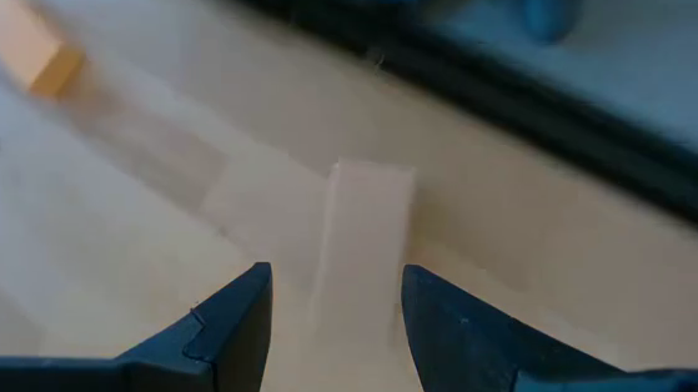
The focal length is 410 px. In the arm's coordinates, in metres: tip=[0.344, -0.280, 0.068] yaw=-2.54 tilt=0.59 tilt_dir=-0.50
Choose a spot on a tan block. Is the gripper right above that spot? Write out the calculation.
Tan block: at (361, 254)
Where the gripper would land: (367, 284)
Offset right in the picture ≈ -0.002 m
Offset up in the picture ≈ 0.012 m
Picture right, in the arm's axes = (cos(yaw), sin(yaw)) = (cos(-2.54), sin(-2.54)) = (-0.824, -0.566)
Picture up, in the arm's axes = (-sin(yaw), cos(yaw)) = (0.566, -0.824)
Move = offset right × picture right + offset up × picture up = -0.002 × (-0.824, -0.566) + 0.012 × (0.566, -0.824) = (0.008, -0.009) m
Target = tip + move = (0.344, -0.280) + (0.008, -0.009) = (0.352, -0.289) m
Length of the move = √(0.008² + (-0.009)²) = 0.012 m
Lined up (within 0.02 m)? 0.012 < 0.02, so yes
